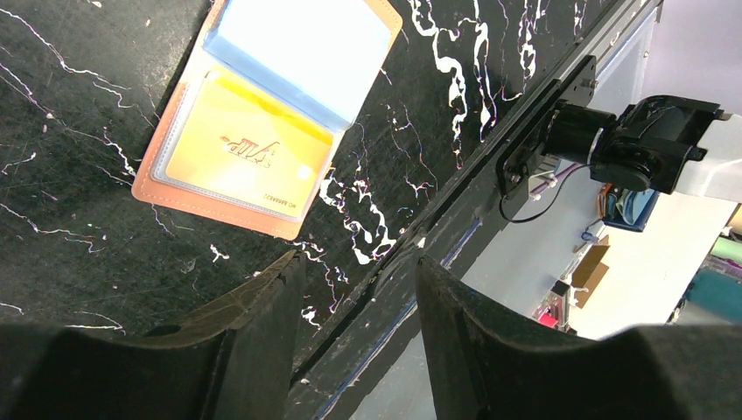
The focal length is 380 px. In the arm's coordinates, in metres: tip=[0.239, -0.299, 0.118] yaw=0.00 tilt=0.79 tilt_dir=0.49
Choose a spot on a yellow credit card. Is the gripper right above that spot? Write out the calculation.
Yellow credit card: pixel (251, 150)
Where the gripper would land: (251, 182)
Error right in the image ≈ 0.004 m
Error up in the image ≈ 0.017 m
Image right, in the arm's axes = (cos(yaw), sin(yaw)) = (cos(0.00), sin(0.00)) = (1.000, 0.000)
Image up, in the arm's axes = (-sin(yaw), cos(yaw)) = (0.000, 1.000)
Move = error right * image right + error up * image up = 0.004 * (1.000, 0.000) + 0.017 * (0.000, 1.000) = (0.004, 0.017) m
Target = tip + move = (0.239, -0.299) + (0.004, 0.017) = (0.243, -0.282) m
Length of the move = sqrt(0.004^2 + 0.017^2) = 0.017 m
Lined up (within 0.02 m)? 0.017 < 0.02, so yes
